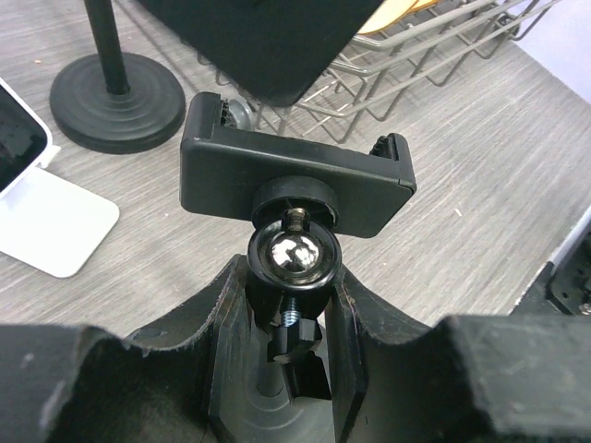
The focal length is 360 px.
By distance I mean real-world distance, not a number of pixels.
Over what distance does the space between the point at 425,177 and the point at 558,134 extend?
0.244 meters

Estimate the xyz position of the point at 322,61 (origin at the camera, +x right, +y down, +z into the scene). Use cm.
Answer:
(0.9, -5.5, 12.1)

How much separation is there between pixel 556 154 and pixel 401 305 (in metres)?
0.325

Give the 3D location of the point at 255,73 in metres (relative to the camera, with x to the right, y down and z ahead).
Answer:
(-0.015, -0.054, 0.129)

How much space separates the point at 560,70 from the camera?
565mm

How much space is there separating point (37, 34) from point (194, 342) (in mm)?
415

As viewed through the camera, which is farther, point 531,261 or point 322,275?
point 531,261

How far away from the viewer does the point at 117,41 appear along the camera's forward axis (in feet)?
0.907

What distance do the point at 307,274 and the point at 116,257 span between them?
0.213 m

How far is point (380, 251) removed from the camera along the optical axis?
323 millimetres

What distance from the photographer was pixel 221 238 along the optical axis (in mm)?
292

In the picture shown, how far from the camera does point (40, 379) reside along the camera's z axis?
0.031 meters

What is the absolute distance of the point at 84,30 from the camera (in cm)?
36.1

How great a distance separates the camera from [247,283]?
0.113 meters

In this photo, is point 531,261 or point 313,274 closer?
point 313,274

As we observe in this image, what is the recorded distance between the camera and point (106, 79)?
298 millimetres

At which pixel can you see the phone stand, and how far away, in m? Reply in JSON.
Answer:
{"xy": [295, 174], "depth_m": 0.106}

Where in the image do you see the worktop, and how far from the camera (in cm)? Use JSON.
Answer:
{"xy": [481, 185], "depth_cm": 39.5}

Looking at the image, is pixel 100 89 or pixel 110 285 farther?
pixel 100 89
